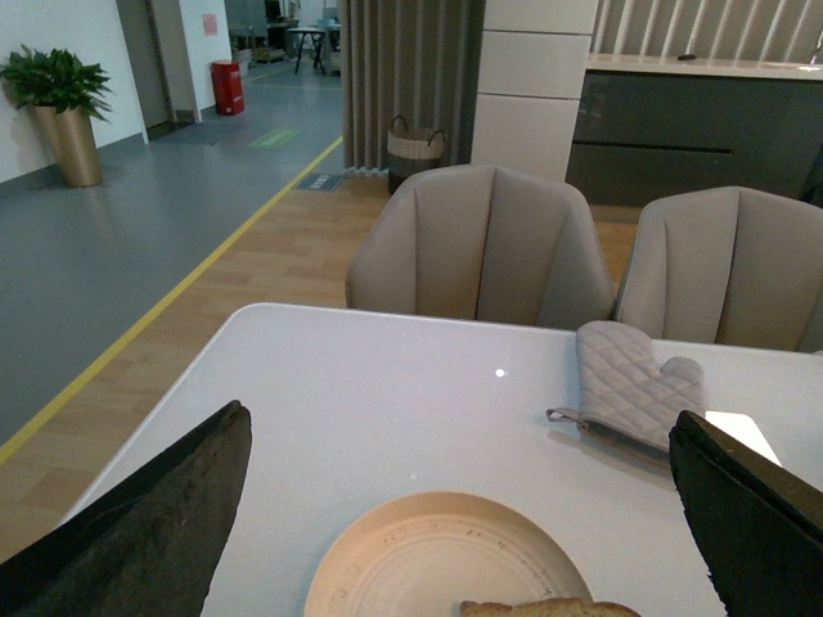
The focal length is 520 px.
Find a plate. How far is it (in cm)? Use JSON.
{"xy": [425, 554], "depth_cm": 44.6}
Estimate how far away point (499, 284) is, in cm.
89.2
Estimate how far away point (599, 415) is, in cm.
56.4
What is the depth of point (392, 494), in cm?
51.3
